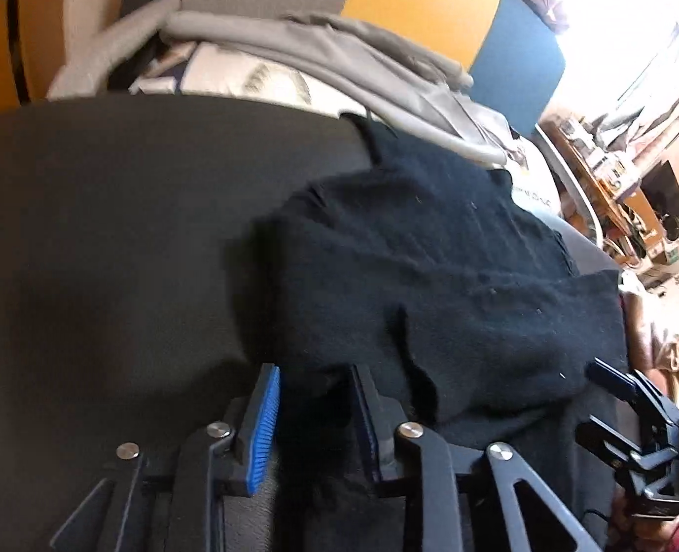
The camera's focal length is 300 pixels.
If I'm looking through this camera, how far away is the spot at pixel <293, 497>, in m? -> 0.11 m
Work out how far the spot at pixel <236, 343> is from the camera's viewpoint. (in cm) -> 14 cm
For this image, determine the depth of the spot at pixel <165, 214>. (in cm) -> 16 cm
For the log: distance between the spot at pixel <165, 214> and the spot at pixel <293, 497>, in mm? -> 168 mm
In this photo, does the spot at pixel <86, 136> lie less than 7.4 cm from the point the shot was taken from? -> No
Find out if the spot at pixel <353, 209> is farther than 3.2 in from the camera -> Yes
